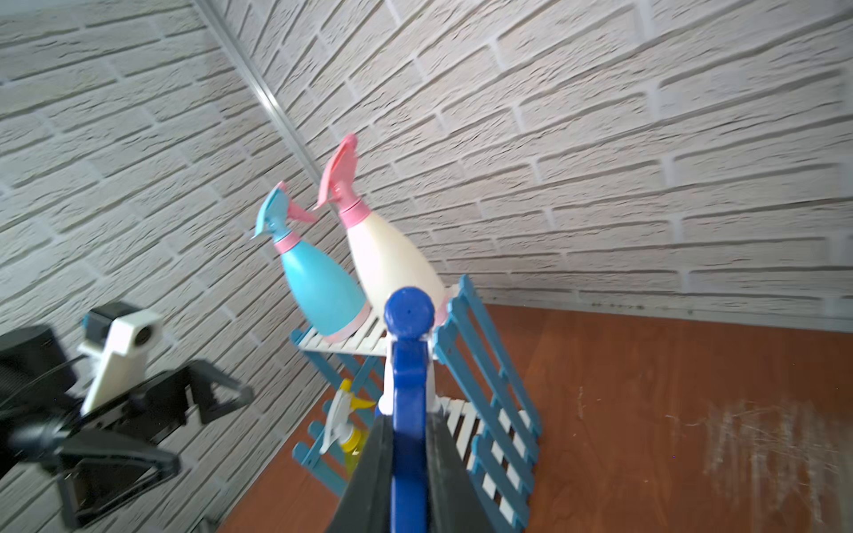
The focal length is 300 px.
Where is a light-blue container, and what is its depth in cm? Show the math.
Location: (330, 298)
Endpoints: (265, 199), (352, 333)
Size in pixels = √((352 - 265)² + (333 - 199)²) = 160 px
Real size ≈ 20.9 cm
Distance = focal length · real size / size in pixels = 300 · 20.9 / 160 = 39.2 cm
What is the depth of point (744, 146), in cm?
35.9
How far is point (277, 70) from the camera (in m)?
0.721
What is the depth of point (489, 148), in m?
0.541
